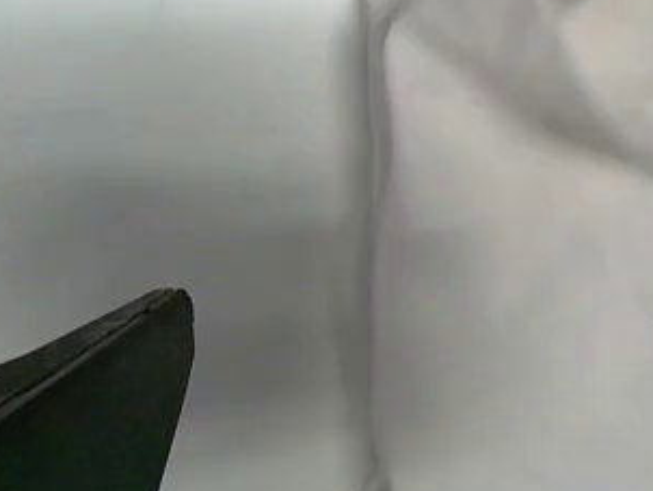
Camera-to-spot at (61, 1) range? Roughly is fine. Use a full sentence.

The camera is separated from the spot at (61, 1) by 23 centimeters.

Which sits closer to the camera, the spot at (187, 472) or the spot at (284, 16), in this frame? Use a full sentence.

Measured from the camera, the closer of the spot at (187, 472) and the spot at (284, 16) is the spot at (284, 16).

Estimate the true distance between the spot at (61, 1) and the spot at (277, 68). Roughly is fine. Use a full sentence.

From the spot at (61, 1) to the spot at (277, 68) it is 6 centimeters.

